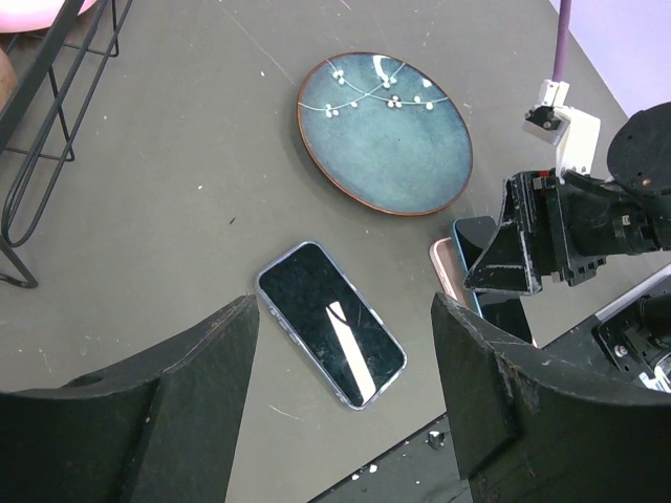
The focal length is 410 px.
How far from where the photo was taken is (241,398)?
12.8cm

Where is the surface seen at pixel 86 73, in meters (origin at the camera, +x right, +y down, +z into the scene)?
(-0.238, -0.167, 0.379)

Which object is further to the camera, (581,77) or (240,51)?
(581,77)

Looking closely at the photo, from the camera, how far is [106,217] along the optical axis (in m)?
0.341

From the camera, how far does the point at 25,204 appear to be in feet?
1.058

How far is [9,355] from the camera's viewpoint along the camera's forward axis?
287mm

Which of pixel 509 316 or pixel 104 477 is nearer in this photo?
pixel 104 477

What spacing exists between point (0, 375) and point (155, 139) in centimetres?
22.3

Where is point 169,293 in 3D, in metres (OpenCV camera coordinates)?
(-0.142, 0.034, 0.337)

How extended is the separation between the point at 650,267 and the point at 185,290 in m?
0.599

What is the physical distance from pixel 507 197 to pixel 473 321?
25.3 centimetres

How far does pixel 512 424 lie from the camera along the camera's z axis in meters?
0.078

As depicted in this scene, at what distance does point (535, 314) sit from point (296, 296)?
0.279 meters

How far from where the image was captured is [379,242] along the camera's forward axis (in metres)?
0.423

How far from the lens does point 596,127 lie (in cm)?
33.4

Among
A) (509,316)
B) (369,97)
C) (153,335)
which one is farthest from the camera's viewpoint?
(369,97)

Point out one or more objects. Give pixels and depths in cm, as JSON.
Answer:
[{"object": "glazed blue plate", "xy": [383, 130], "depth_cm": 46.8}, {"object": "pink phone case", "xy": [446, 268], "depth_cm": 44.0}]

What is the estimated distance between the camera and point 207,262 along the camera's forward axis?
0.357m
